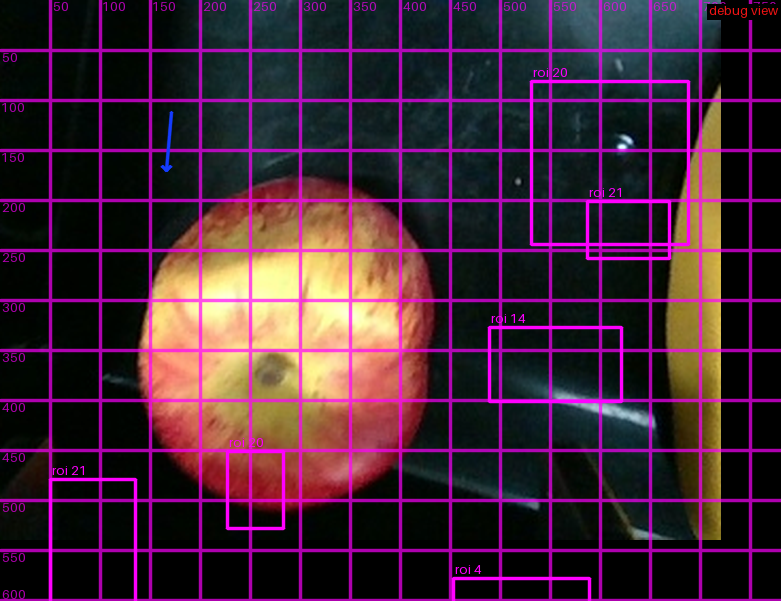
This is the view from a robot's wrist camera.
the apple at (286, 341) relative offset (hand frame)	left: 0.3 centimeters / up: 2.8 centimeters / forward: 0.6 centimeters
